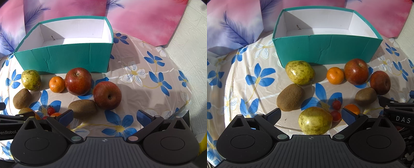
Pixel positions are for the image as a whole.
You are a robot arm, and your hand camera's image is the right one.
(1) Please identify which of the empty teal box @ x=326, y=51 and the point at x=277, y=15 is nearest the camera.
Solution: The empty teal box @ x=326, y=51.
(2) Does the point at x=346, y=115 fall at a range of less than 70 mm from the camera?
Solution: Nope
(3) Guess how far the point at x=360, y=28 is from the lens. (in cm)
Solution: The point at x=360, y=28 sits about 28.7 cm away.
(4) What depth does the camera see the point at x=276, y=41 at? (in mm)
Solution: Close to 178 mm.
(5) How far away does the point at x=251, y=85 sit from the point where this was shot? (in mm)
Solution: Somewhere near 245 mm.
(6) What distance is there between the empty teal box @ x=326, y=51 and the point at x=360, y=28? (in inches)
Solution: 8.6 in or so.
